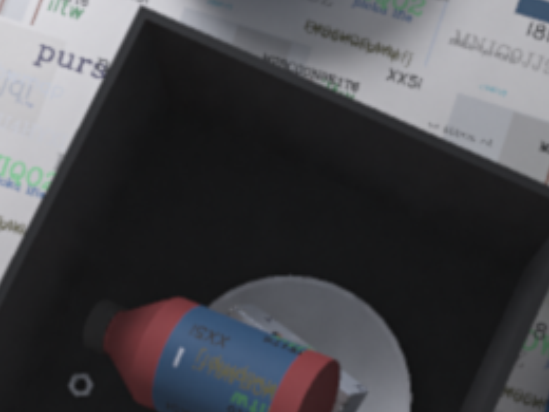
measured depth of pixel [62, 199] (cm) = 84.3
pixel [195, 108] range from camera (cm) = 98.4
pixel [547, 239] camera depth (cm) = 89.7
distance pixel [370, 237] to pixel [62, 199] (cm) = 23.0
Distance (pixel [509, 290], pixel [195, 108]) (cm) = 22.7
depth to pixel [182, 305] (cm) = 87.0
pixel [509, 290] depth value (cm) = 98.2
